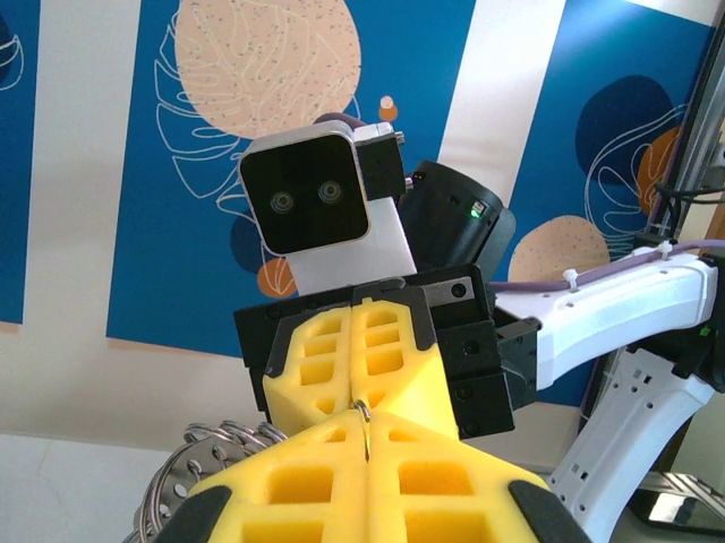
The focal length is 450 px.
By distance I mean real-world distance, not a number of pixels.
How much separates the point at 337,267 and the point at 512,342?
0.148 metres

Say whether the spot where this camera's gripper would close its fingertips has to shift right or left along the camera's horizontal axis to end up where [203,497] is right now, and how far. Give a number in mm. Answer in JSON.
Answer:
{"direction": "left", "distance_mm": 24}

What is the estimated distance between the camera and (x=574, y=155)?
0.658m

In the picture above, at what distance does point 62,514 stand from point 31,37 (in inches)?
22.14

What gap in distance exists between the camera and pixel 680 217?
25.90 inches

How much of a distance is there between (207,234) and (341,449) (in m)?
0.592

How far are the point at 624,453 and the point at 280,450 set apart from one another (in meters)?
0.414

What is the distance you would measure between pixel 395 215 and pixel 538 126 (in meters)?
0.559

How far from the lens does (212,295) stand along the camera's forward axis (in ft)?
2.104

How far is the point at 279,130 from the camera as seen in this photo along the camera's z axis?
60.0 centimetres

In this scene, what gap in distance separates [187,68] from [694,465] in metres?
1.138

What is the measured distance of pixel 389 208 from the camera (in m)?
0.171

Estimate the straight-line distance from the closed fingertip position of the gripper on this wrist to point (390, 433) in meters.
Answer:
0.014

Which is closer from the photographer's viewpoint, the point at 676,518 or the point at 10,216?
the point at 10,216

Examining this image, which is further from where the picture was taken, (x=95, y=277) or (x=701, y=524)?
(x=701, y=524)

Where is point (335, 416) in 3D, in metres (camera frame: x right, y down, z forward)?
(-0.005, 0.029, 0.088)

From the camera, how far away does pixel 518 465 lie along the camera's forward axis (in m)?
0.767

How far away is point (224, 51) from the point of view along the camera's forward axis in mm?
569

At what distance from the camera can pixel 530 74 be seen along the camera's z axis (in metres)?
0.622

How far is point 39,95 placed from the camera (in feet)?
1.820

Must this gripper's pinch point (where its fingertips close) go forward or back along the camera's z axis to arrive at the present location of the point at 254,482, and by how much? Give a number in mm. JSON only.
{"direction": "back", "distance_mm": 29}

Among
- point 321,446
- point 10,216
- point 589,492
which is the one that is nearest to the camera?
point 321,446

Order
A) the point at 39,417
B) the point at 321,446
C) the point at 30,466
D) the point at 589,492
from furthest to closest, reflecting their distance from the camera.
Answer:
the point at 39,417, the point at 30,466, the point at 589,492, the point at 321,446

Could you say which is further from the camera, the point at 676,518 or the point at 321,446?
the point at 676,518

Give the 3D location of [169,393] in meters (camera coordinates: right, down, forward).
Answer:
(-0.292, 0.185, 0.668)

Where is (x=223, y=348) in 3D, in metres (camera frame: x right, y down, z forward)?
(-0.207, 0.116, 0.662)

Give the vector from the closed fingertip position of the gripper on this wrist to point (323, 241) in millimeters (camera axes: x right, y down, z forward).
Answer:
(-17, -46, 78)
